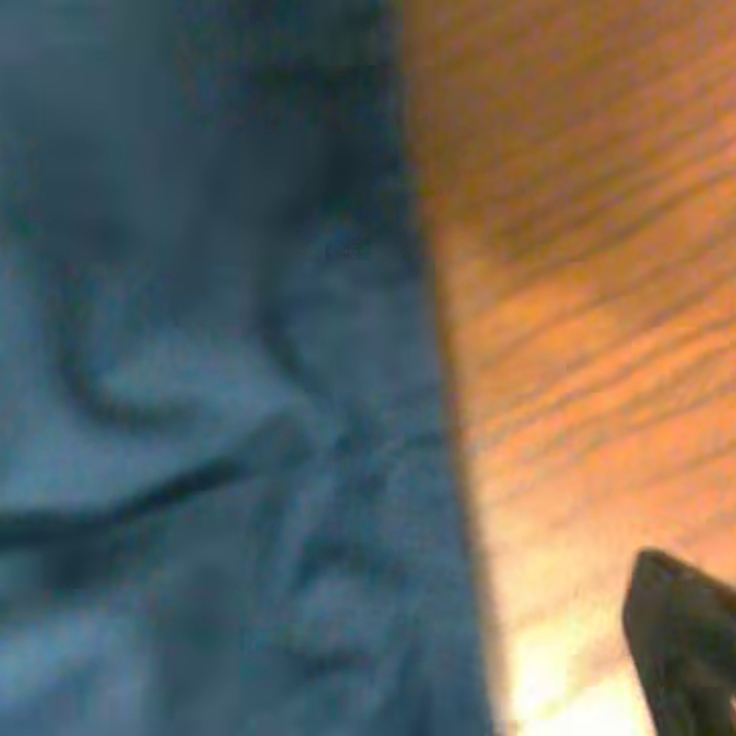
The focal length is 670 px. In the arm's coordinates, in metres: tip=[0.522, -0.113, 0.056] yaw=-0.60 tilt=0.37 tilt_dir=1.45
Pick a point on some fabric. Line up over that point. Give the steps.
Fabric: at (39, 279)
Spot straight below the gripper: (347, 484)
Error right in the image: about -0.077 m
Error up in the image: about 0.048 m
Image right, in the arm's axes = (cos(yaw), sin(yaw)) = (cos(-0.60), sin(-0.60)) = (0.825, -0.565)
Image up, in the arm's axes = (-sin(yaw), cos(yaw)) = (0.565, 0.825)
Move = error right * image right + error up * image up = -0.077 * (0.825, -0.565) + 0.048 * (0.565, 0.825) = (-0.036, 0.083) m
New position = tip + move = (0.522, -0.113) + (-0.036, 0.083) = (0.486, -0.030) m
Distance to move = sqrt((-0.036)^2 + 0.083^2) = 0.090 m
Lined up already (within 0.02 m)? 0.090 >= 0.02, so no
